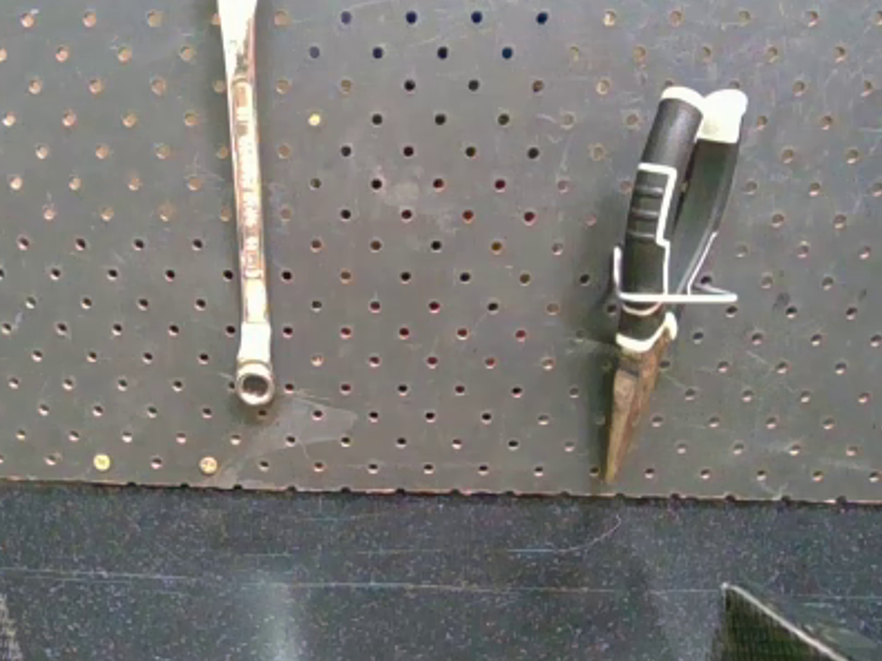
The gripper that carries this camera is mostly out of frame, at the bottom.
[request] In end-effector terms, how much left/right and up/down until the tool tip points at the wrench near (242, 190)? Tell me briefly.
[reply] Translate 2.3 inches to the left and 0.2 inches up.
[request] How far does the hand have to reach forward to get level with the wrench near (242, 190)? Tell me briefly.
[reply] 9.1 inches from the fingertips.
